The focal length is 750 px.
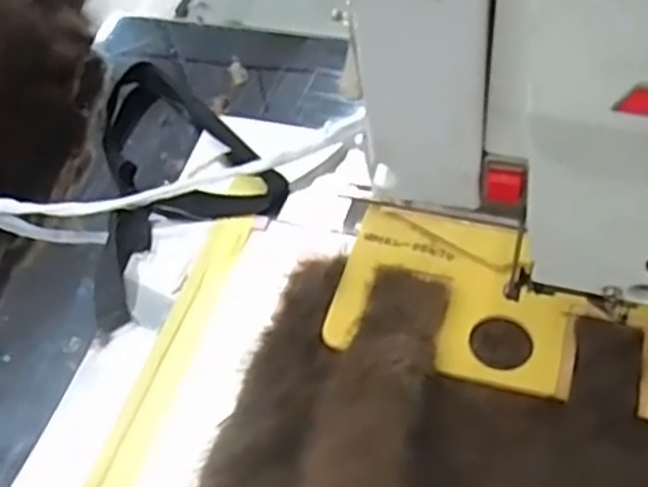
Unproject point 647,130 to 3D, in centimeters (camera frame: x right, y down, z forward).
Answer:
(9.7, -3.4, 22.1)

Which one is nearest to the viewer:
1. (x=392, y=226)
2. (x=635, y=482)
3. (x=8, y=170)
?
(x=635, y=482)

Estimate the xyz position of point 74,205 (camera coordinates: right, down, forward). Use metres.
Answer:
(-0.155, -0.024, 0.472)

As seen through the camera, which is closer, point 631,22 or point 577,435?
point 631,22

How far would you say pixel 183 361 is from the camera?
408 millimetres

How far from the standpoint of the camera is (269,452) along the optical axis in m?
0.358

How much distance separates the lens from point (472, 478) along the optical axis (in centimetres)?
33.6

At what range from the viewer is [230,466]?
1.176 feet

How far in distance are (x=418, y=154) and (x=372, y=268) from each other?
140 mm

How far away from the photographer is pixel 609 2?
0.199 meters

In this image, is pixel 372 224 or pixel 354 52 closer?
pixel 354 52

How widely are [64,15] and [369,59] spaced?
1.391ft

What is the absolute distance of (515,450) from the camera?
13.55 inches

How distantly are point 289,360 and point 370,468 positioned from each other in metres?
0.097

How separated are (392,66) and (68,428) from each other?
263 mm

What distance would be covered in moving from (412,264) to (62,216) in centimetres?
22.0

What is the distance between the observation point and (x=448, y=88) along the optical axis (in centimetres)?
24.6

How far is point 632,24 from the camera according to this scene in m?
0.201

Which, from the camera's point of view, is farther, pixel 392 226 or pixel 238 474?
pixel 392 226

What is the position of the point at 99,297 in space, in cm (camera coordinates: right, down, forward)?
(-12.9, 3.1, 43.7)

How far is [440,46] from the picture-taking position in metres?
0.234

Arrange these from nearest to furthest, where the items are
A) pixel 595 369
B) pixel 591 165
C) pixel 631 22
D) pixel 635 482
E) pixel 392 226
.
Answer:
pixel 631 22 → pixel 591 165 → pixel 635 482 → pixel 595 369 → pixel 392 226

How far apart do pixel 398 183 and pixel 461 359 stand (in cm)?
12.0
